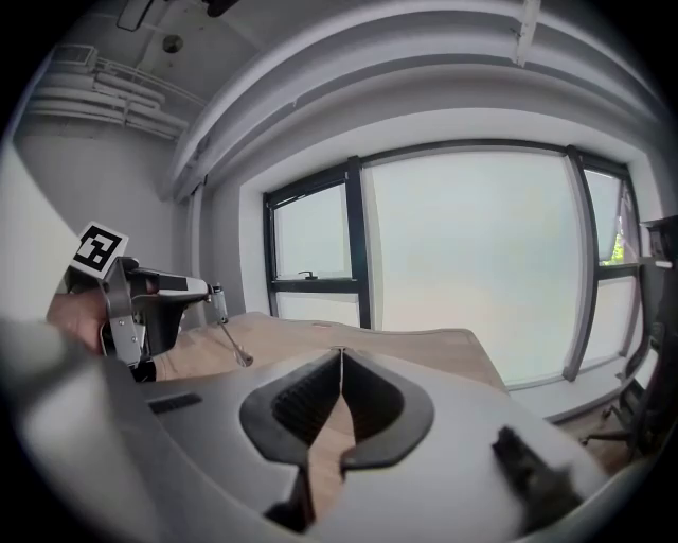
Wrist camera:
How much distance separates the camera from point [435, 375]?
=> 2.7 inches
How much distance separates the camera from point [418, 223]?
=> 37.0 inches
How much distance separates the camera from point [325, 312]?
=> 49.8 inches
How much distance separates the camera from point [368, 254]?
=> 39.6 inches
